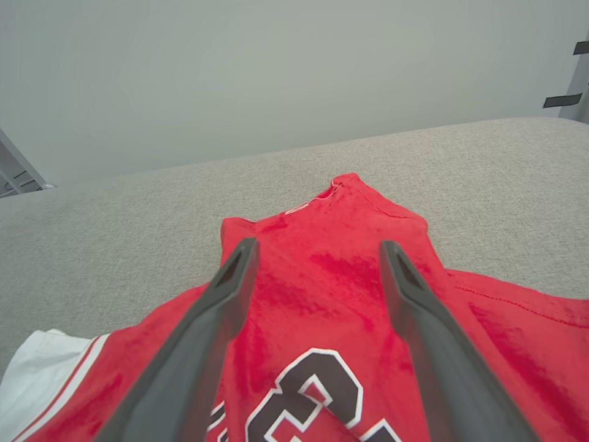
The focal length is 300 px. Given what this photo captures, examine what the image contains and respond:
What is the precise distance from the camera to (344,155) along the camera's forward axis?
0.38 metres

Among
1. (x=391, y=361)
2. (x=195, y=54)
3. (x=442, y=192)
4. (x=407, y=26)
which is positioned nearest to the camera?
(x=391, y=361)

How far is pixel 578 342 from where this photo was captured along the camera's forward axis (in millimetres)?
156

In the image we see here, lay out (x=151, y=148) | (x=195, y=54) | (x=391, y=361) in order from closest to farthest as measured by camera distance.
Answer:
(x=391, y=361) < (x=195, y=54) < (x=151, y=148)

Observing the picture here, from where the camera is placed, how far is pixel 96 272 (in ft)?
0.93

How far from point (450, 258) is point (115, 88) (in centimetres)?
65.9

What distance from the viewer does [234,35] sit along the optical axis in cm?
50.9

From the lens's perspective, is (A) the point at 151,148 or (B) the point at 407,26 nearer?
(B) the point at 407,26

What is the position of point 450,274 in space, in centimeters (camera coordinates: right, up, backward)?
(10.8, -3.7, -20.3)

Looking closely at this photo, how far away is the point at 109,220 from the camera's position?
1.141 ft

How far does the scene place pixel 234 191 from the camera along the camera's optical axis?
34.5cm

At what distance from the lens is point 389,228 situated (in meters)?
0.24

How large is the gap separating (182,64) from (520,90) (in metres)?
0.62

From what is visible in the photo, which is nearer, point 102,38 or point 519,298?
point 519,298

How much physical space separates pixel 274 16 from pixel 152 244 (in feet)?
1.36

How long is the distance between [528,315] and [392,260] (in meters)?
0.14

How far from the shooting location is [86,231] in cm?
33.9

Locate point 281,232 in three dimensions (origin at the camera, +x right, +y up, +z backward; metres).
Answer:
(-0.011, -0.011, -0.263)

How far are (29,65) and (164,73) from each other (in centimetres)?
26.6

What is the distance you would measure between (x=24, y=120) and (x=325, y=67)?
25.92 inches

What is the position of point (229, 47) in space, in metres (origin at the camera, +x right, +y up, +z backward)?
(-0.113, 0.302, -0.523)

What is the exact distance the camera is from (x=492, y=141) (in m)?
0.34

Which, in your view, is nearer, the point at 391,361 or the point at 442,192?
the point at 391,361
